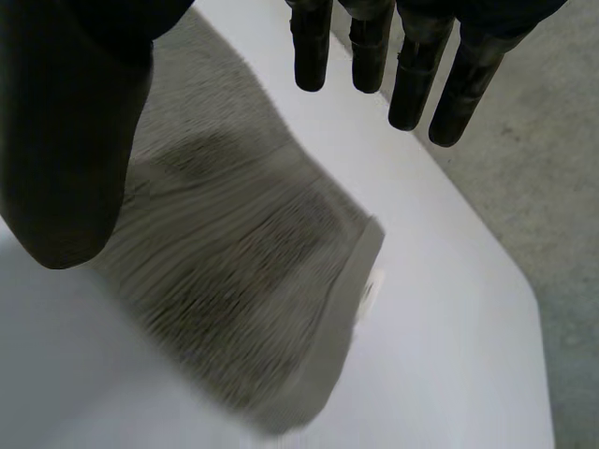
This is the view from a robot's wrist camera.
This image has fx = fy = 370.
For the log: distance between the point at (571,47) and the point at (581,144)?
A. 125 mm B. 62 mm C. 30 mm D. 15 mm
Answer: A.
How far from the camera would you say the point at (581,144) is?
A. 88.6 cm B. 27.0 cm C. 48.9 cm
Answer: C.
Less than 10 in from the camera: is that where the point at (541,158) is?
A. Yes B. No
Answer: B.
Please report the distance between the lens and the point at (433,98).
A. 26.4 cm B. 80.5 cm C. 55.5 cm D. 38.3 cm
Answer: C.
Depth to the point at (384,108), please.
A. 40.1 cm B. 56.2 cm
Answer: B.
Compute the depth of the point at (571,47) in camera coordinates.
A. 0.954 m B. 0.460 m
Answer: B.
